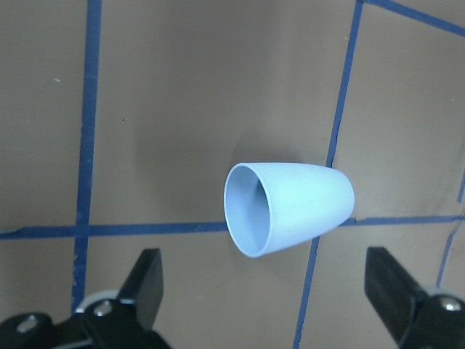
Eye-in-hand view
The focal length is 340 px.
the cup at [281, 203] longest dimension (cm) = 12
width (the cup at [281, 203]) (cm) = 7
the cup at [281, 203] z-depth (cm) = 26
